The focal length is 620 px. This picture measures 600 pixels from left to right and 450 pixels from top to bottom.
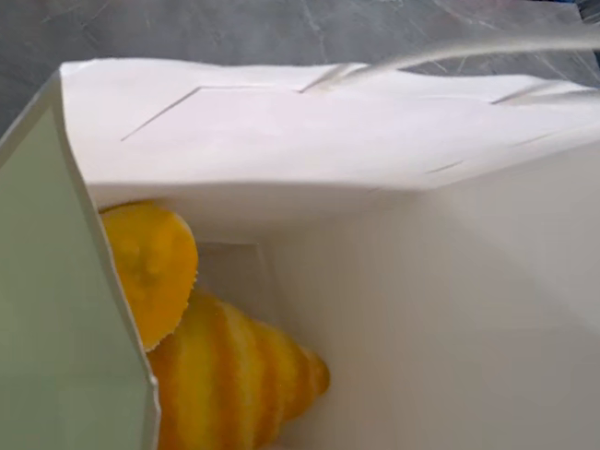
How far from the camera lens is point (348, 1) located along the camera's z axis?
586 mm

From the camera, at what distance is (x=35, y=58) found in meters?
0.38

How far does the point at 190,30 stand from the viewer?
18.59 inches

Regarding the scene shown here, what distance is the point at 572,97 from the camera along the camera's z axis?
0.721ft

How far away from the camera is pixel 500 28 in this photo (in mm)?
707
